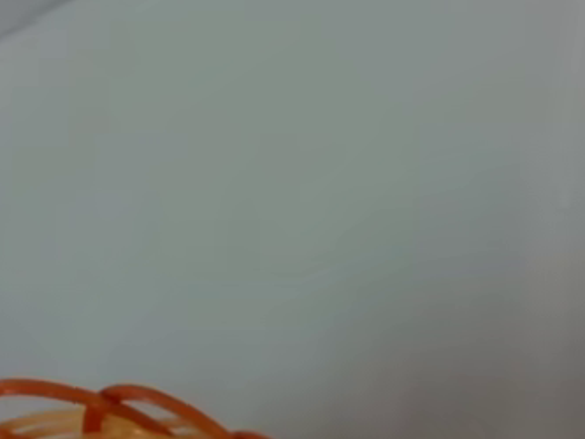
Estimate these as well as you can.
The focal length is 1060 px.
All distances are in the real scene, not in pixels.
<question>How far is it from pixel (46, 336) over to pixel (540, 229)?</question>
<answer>0.196 m</answer>
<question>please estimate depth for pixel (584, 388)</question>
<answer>0.244 m</answer>
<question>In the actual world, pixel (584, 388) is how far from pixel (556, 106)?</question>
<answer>0.079 m</answer>
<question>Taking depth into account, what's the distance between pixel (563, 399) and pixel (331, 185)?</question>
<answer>0.106 m</answer>
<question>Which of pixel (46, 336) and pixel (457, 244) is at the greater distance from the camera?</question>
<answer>pixel (46, 336)</answer>
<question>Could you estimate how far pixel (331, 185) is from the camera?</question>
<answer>0.326 m</answer>
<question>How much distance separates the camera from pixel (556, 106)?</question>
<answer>0.286 m</answer>
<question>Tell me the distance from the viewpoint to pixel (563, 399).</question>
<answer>0.246 m</answer>
